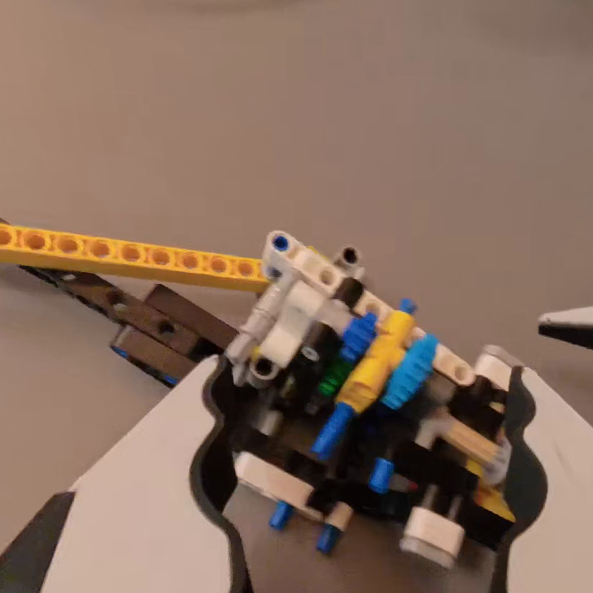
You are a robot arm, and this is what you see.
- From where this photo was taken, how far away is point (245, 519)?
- 16.5 centimetres.
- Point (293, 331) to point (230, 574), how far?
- 8.0 centimetres.
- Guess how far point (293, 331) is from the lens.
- 14.7 centimetres.
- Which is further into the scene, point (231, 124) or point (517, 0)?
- Point (517, 0).
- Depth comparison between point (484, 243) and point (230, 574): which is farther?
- Point (484, 243).
